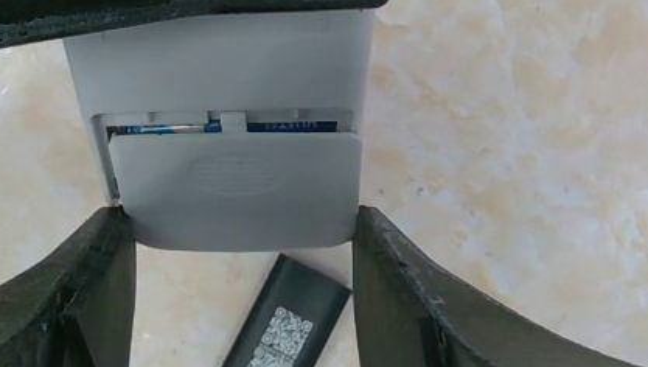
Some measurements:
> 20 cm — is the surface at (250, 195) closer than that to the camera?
yes
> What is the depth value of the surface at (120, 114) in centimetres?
The camera is 11.8 cm from the surface at (120, 114).
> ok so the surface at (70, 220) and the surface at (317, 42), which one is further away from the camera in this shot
The surface at (70, 220), it's more distant.
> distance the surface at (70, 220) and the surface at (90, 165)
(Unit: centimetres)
Looks like 2.9 cm.
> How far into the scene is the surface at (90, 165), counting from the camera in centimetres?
Maybe 33.1 cm.
